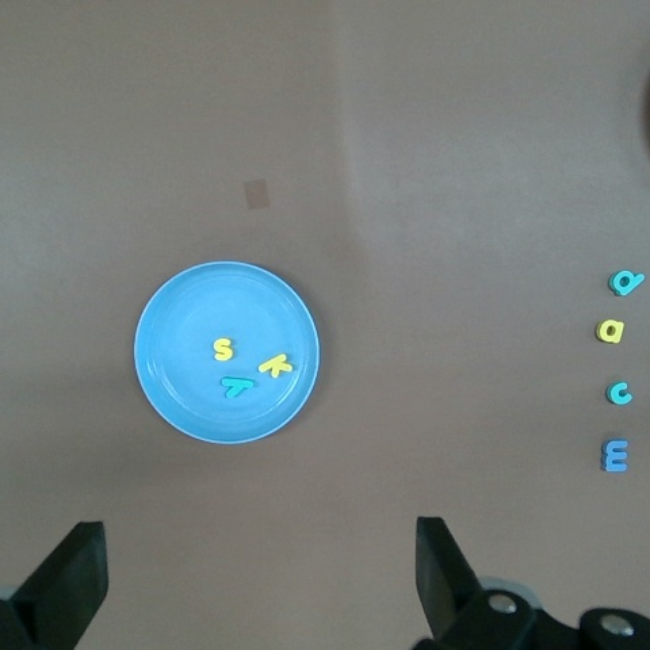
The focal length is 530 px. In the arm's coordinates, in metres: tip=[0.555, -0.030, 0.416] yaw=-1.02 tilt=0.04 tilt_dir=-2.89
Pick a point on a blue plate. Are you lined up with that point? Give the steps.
Blue plate: pixel (228, 344)
Where the gripper would land: (291, 341)
Offset right in the image: about -0.069 m
Offset up in the image: about -0.002 m
Image right, in the arm's axes = (cos(yaw), sin(yaw)) = (cos(-1.02), sin(-1.02)) = (0.523, -0.852)
Image up, in the arm's axes = (-sin(yaw), cos(yaw)) = (0.852, 0.523)
Move = offset right * image right + offset up * image up = -0.069 * (0.523, -0.852) + (-0.002) * (0.852, 0.523) = (-0.038, 0.058) m
New position = tip + move = (0.555, -0.030) + (-0.038, 0.058) = (0.517, 0.028) m
Length of the move = sqrt((-0.038)^2 + 0.058^2) = 0.069 m
Lined up (within 0.02 m)? 0.069 >= 0.02, so no
